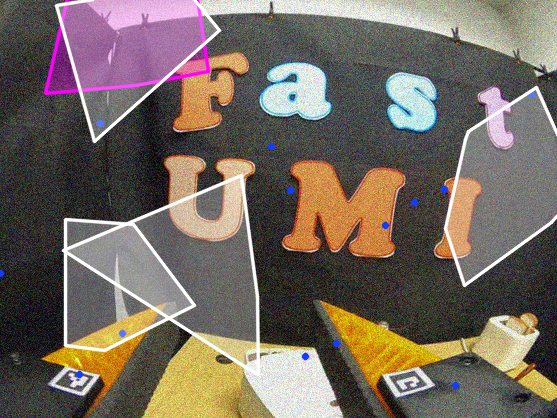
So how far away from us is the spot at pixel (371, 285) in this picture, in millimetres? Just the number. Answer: 847
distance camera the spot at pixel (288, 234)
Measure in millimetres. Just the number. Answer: 853
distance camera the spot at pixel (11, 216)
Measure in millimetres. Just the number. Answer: 448
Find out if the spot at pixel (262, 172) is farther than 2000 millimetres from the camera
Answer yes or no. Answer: No
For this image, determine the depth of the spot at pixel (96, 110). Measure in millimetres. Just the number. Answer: 792
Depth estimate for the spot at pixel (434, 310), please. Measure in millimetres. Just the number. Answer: 831
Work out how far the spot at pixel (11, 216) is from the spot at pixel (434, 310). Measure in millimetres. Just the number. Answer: 1292
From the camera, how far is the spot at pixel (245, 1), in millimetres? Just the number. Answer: 829
